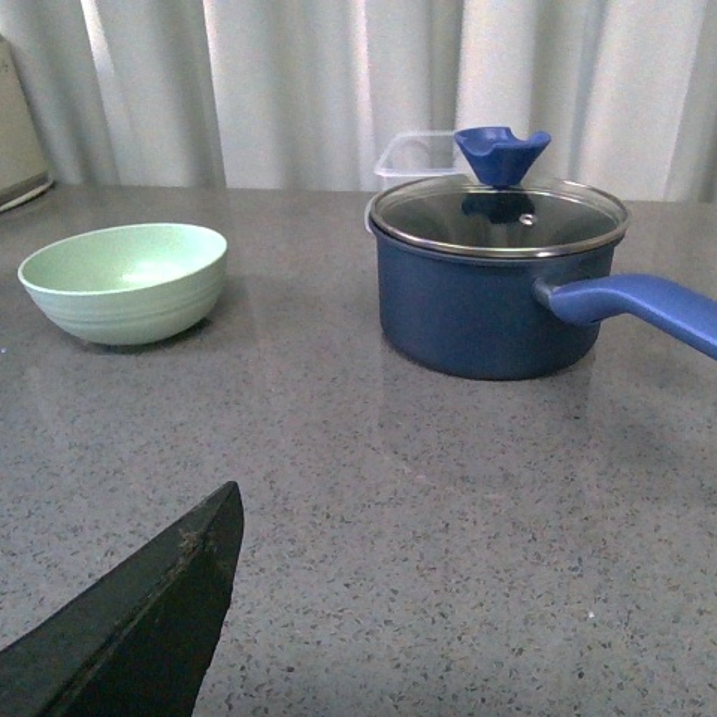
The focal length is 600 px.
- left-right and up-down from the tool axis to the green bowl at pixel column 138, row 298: Left by 19.2 cm / down by 8.1 cm.
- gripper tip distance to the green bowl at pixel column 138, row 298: 34.1 cm.
